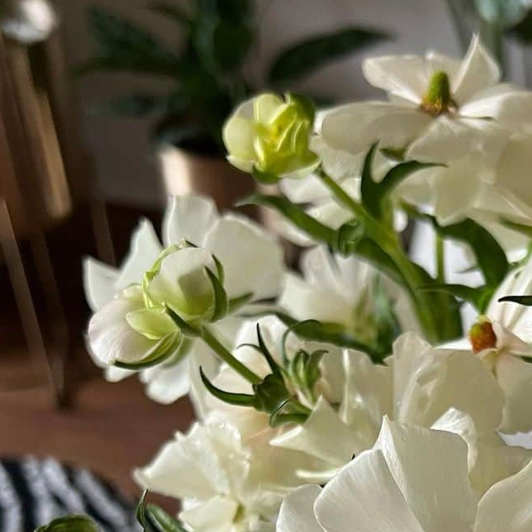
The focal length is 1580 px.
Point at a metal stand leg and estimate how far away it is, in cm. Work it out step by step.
Pixel: (53, 315)
Endpoints: (40, 231), (64, 405)
Apparent span = sqrt((64 - 40)^2 + (405 - 231)^2) = 176 px
Actual span: about 12.5 cm
Distance from the camera = focal length * actual span / apparent span = 1580 * 12.5 / 176 = 112.2 cm
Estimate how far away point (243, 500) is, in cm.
31.2
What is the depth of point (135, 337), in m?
0.299
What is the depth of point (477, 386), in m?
0.291
